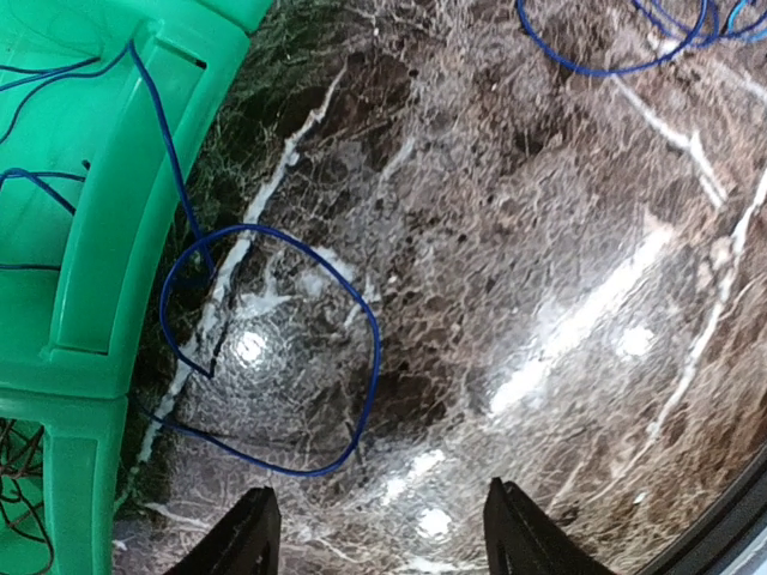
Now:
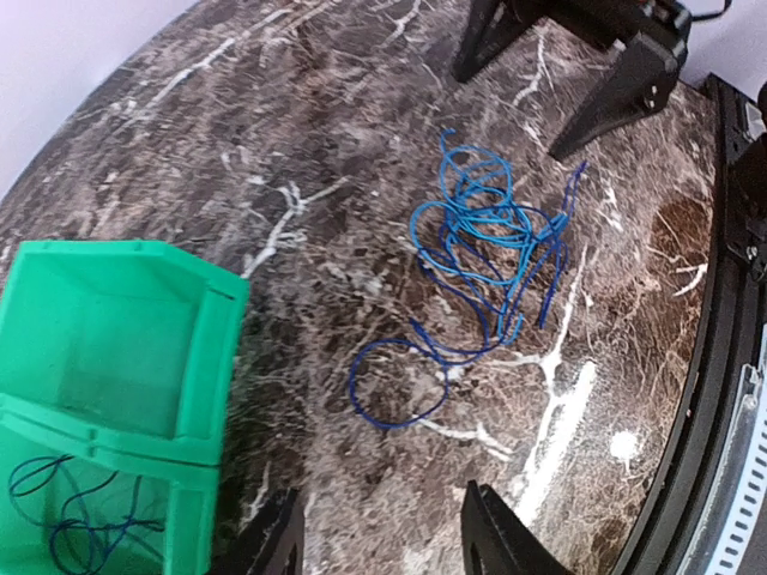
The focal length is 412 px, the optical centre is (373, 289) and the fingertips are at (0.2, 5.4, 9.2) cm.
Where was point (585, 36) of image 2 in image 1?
out of view
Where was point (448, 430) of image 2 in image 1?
[655, 118]
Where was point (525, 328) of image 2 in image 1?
[755, 52]
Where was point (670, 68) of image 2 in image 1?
out of view
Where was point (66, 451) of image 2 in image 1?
out of view
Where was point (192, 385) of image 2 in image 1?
out of view
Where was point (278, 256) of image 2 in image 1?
out of view
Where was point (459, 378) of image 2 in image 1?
[677, 57]
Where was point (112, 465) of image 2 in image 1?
out of view
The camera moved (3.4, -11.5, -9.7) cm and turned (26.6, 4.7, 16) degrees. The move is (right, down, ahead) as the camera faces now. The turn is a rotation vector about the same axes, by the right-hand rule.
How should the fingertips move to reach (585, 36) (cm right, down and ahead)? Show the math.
Same point in image 1: out of view, so can't triangulate
Depth ≈ 18.5 cm
Right of the camera ≈ 12.3 cm
Down from the camera ≈ -14.6 cm
From the fingertips = (right, down, depth) - fingertips = (12.3, -14.6, 18.5) - (0.2, 5.4, 9.2) = (12.1, -20.0, 9.3) cm
Between the fingers? no
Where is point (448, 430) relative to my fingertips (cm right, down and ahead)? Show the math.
Same point in image 1: (655, 118)
Lens distortion: too large to triangulate
Depth ≈ 24.5 cm
Right of the camera ≈ 4.7 cm
Down from the camera ≈ 8.9 cm
From the fingertips = (right, down, depth) - fingertips = (4.7, 8.9, 24.5) - (0.2, 5.4, 9.2) = (4.5, 3.5, 15.3) cm
Between the fingers? no
